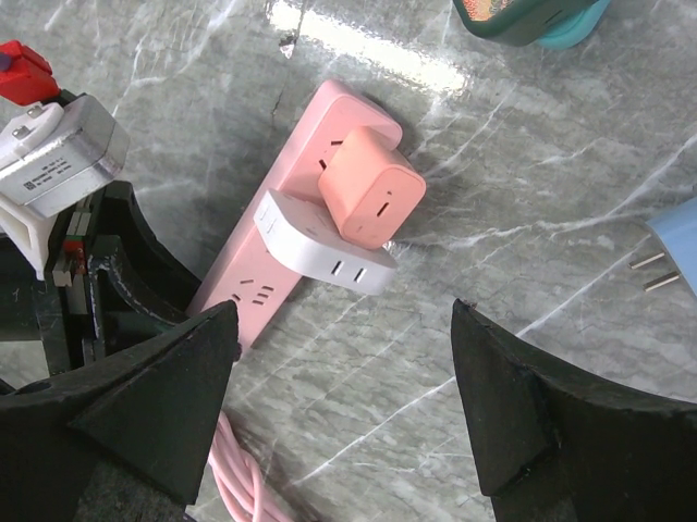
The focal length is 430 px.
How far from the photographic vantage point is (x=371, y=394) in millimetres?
291

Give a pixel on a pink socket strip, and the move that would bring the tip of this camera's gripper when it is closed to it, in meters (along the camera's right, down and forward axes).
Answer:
[246,276], offset (-0.058, -0.008, 0.098)

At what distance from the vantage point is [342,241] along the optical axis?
7.74 inches

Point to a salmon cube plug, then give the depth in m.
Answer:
[371,186], 0.188 m

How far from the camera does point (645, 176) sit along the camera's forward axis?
0.202 metres

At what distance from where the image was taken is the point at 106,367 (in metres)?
0.089

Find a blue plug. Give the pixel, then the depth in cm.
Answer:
(675,245), 18.3 cm

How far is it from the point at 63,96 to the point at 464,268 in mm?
210

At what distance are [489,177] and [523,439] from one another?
170 millimetres

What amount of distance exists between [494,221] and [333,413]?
6.96 inches

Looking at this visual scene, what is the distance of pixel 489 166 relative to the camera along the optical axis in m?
0.225

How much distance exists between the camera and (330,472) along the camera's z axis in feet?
1.061

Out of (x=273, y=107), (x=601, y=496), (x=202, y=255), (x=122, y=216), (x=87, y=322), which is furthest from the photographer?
(x=202, y=255)

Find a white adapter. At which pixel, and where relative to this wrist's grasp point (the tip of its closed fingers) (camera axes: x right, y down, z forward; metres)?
[323,245], offset (-0.009, -0.024, 0.033)

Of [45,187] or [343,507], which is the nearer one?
[45,187]

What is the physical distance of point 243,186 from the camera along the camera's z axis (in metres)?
0.281

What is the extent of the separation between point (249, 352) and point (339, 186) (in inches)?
6.74

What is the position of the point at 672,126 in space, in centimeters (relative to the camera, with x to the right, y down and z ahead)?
(14.4, -6.0, 19.3)

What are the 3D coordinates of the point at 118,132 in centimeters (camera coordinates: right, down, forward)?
(-10.4, -5.5, 18.5)

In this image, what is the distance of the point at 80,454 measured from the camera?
0.067 metres

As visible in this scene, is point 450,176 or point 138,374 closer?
point 138,374
